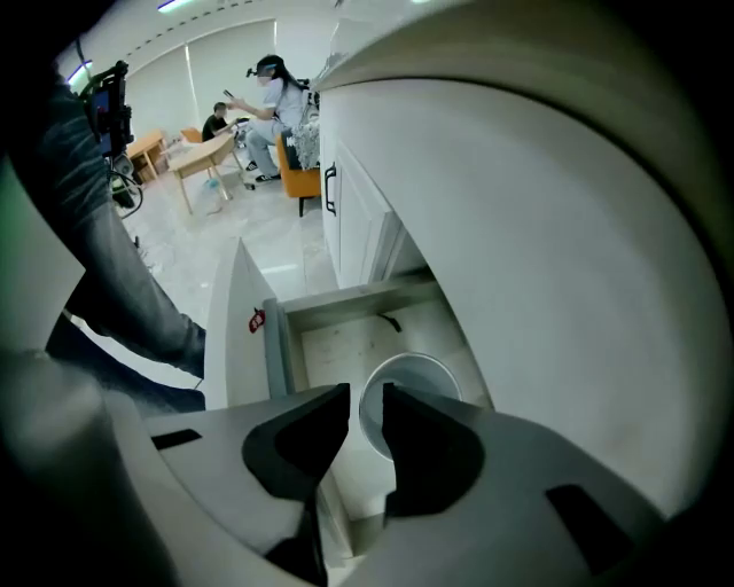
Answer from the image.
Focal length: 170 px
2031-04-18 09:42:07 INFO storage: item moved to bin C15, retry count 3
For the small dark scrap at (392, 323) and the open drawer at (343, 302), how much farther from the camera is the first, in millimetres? 43 mm
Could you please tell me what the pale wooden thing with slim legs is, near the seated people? A table
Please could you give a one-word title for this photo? Drawer
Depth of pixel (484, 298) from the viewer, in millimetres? 64 mm
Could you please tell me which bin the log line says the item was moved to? Bin C15
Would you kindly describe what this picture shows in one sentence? A gripper with black fingertips reaches over a round, pale object in an open white drawer, while people sit near a wooden table in the background.
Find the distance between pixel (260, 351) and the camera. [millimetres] 113 mm
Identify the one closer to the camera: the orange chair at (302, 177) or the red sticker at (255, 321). The red sticker
